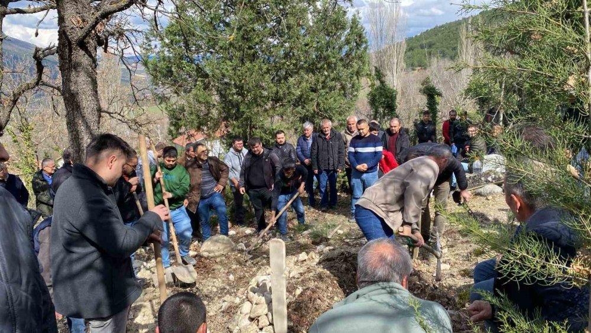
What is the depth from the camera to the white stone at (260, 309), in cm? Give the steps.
Edge pixels: (250, 311), (268, 311)
Actual size across the line of sight ≈ 18.2 cm
Size in pixels = 268 - 250 = 18 px
Focal length ≈ 380 px
Distance from the camera = focal length * actual size / size in pixels = 380 * 18.2 / 18 = 384.2 cm
